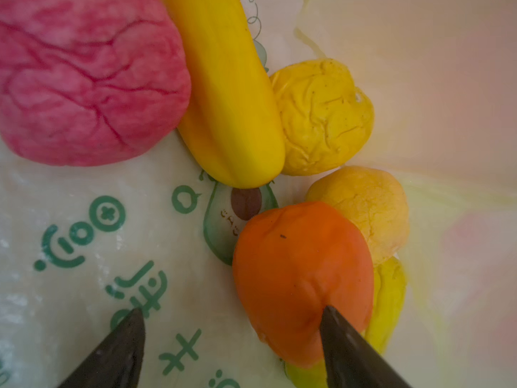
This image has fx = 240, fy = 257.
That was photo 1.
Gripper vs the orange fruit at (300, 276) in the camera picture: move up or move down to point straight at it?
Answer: up
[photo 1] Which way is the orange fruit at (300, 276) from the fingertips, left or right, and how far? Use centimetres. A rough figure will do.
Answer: 3 right
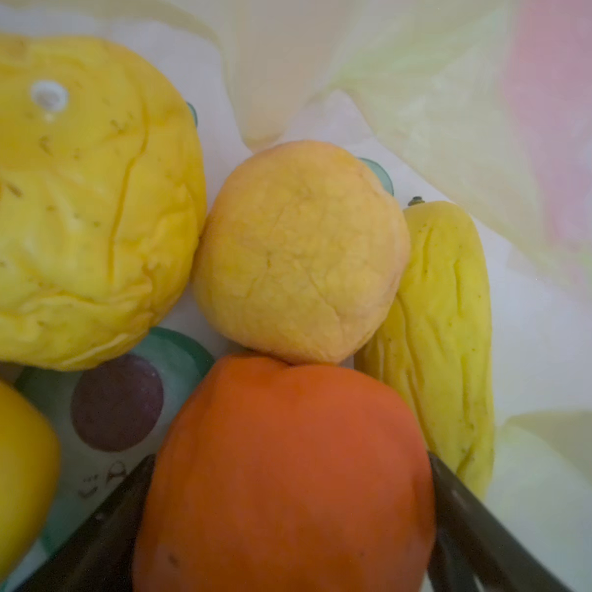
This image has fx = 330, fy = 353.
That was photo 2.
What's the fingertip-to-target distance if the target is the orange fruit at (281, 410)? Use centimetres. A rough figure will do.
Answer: 3
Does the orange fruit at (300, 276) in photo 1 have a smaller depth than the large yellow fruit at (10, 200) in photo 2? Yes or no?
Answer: no
